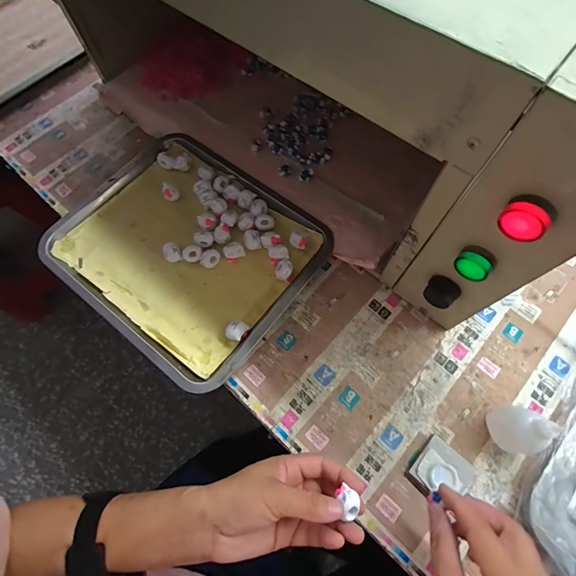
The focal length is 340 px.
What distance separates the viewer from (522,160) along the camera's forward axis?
0.20 metres

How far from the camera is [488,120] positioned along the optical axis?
20.0cm

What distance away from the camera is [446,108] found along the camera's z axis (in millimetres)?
211

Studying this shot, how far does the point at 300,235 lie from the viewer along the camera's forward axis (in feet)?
1.44

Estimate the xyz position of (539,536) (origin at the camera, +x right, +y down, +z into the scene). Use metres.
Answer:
(0.233, 0.230, 0.316)

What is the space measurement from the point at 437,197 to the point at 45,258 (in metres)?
0.47

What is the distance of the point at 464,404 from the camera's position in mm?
379

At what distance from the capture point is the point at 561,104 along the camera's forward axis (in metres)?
0.17

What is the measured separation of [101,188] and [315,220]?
0.31 metres

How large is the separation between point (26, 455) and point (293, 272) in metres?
1.12

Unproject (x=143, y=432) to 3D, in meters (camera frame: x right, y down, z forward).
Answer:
(-0.433, 0.434, 1.026)

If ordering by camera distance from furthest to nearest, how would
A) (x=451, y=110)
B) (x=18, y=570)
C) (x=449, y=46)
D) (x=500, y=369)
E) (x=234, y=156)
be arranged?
(x=234, y=156) → (x=500, y=369) → (x=18, y=570) → (x=451, y=110) → (x=449, y=46)

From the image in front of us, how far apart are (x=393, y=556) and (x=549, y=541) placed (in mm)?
141

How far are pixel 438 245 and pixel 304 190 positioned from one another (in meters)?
0.22

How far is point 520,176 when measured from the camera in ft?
0.70

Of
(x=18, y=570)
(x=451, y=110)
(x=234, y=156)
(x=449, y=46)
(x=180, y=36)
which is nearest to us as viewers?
(x=449, y=46)

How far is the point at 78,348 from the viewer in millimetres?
1116

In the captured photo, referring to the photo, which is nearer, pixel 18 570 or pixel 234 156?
pixel 18 570

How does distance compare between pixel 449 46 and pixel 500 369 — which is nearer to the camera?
pixel 449 46

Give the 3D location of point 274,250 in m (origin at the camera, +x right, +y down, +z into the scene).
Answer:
(-0.017, -0.047, 0.434)

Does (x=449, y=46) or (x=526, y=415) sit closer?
(x=449, y=46)

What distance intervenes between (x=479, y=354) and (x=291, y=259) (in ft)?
0.82

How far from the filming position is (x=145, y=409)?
1038 millimetres
